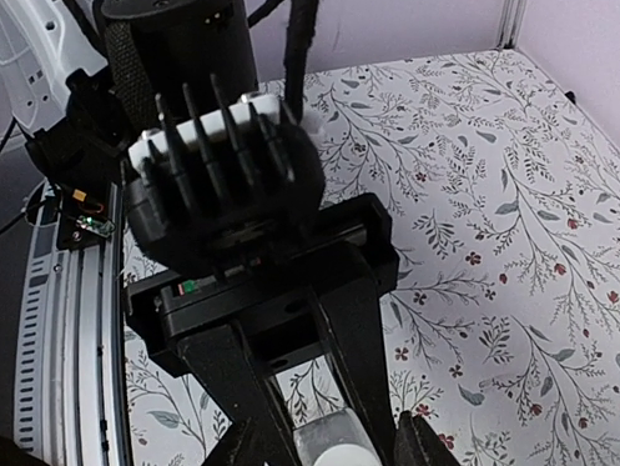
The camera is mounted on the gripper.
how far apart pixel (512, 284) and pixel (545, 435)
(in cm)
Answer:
16.3 cm.
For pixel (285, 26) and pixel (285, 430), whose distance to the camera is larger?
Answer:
Pixel (285, 26).
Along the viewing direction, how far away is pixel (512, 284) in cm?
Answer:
41.4 cm.
